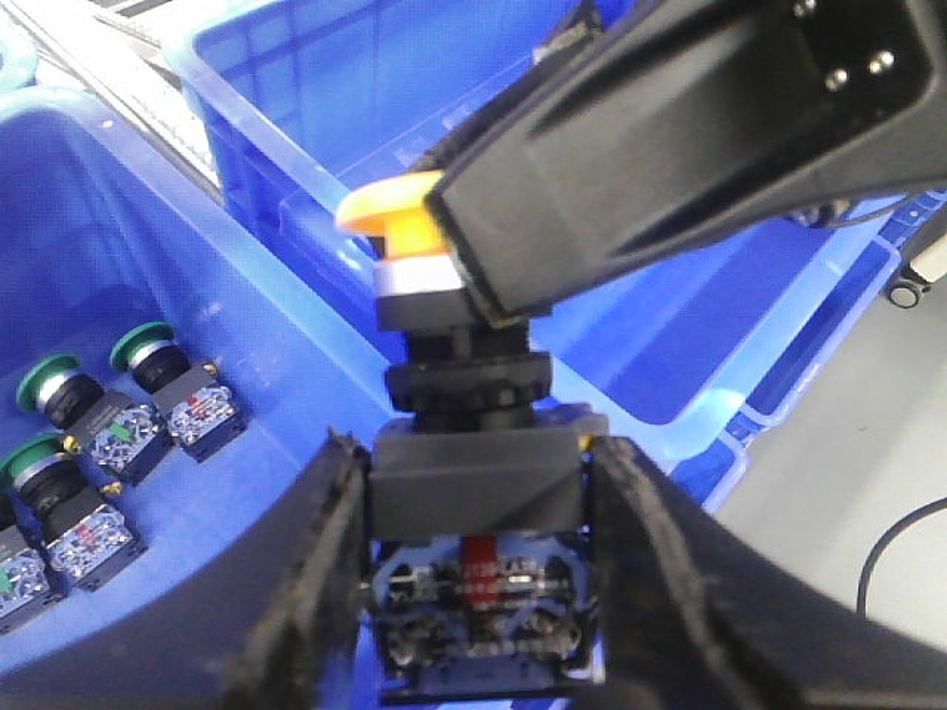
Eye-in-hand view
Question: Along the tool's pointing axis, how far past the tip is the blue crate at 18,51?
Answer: 27.1 centimetres

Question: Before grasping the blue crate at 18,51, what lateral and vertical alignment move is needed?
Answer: 20.8 centimetres to the left, 7.1 centimetres up

